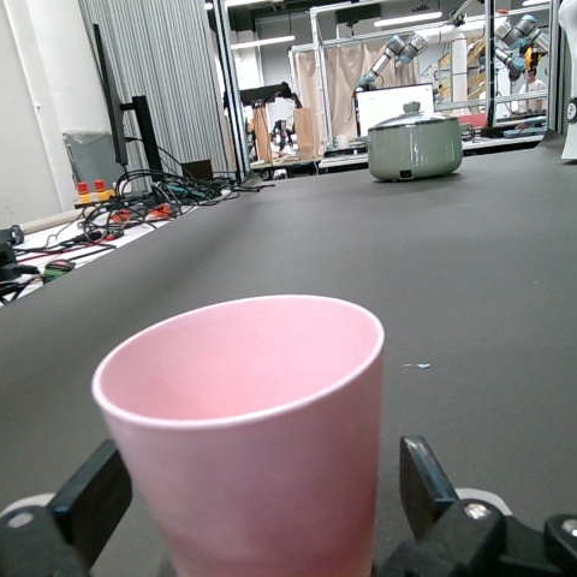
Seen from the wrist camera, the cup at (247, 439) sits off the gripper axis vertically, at 41 millimeters up.
